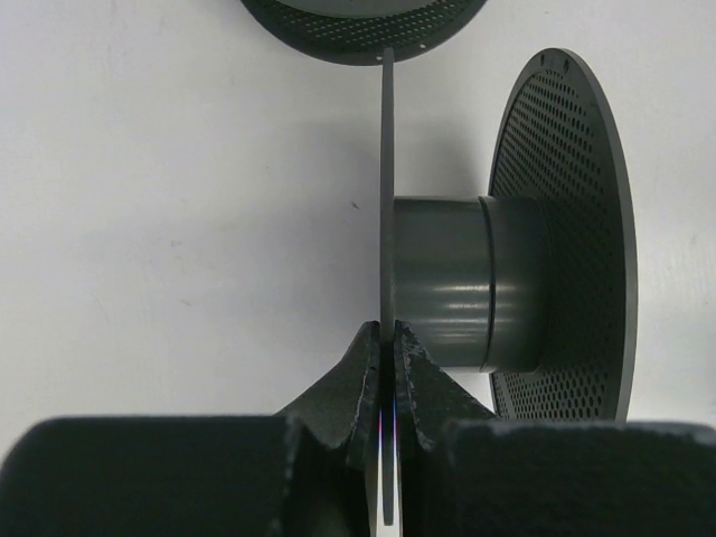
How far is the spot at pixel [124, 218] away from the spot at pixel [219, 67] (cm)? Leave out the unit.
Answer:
12.0
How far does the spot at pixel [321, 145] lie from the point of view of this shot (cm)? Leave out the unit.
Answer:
32.6
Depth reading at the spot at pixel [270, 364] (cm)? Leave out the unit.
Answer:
33.0
